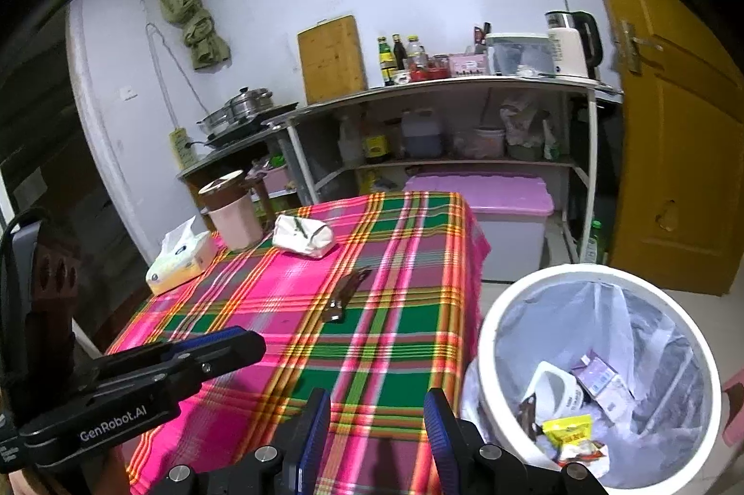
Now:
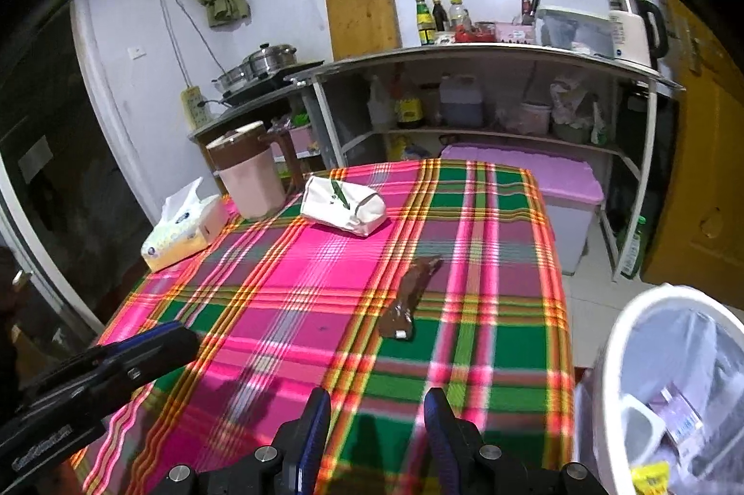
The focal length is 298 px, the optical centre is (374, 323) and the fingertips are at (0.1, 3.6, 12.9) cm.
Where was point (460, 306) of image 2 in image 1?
[379, 298]
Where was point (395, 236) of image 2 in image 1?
[341, 256]
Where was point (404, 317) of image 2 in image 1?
[336, 307]
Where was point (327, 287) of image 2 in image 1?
[290, 295]
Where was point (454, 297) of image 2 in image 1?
[376, 293]
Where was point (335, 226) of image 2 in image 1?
[298, 252]
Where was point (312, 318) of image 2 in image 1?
[278, 316]
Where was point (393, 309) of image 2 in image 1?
[330, 304]
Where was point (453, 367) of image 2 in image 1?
[368, 336]
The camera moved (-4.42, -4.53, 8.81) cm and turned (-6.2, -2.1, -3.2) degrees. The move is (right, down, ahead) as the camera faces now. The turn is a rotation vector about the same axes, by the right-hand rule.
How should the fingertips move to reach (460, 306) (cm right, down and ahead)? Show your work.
Same point in image 1: (379, 298)
Lens distortion: small
Corrected for the turn = (379, 298) rotated by (6.2, 2.1, 3.2) degrees = (392, 266)
Shift in x = 392 − 460 = -68 px
Pixels from centre = 392 − 374 = 18 px
Depth = (focal length × move right − pixels from centre × move ahead) ÷ shift = (298 × (-4.42) − 18 × 8.81) ÷ (-68) = (-1317.16 − 158.58) ÷ (-68) = -1475.74 ÷ (-68) = 21.7 cm
Right of the camera ≈ 6.5 cm
Down from the camera ≈ -1.3 cm
From the fingertips = (right, down, depth) − fingertips = (6.5, -1.3, 21.7) − (0.1, 3.6, 12.9) = (6.4, -4.9, 8.8) cm
Between the fingers? no
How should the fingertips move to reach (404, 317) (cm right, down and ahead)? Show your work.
Same point in image 1: (336, 307)
Lens distortion: small
Corrected for the turn = (336, 307) rotated by (6.2, 2.1, 3.2) degrees = (349, 273)
Shift in x = 349 − 404 = -55 px
Pixels from centre = 349 − 374 = -25 px
Depth = (focal length × move right − pixels from centre × move ahead) ÷ shift = (298 × (-4.42) − (-25) × 8.81) ÷ (-55) = (-1317.16 − (-220.25)) ÷ (-55) = -1096.91 ÷ (-55) = 19.9 cm
Right of the camera = (x − centre x) × depth ÷ focal length = (404 − 374) × 19.9 ÷ 298 = 2.0 cm
Down from the camera = (y − centre y) × depth ÷ focal length = (317 − 323) × 19.9 ÷ 298 = -0.4 cm
From the fingertips = (right, down, depth) − fingertips = (2.0, -0.4, 19.9) − (0.1, 3.6, 12.9) = (1.9, -4.0, 7.0) cm
Between the fingers? no
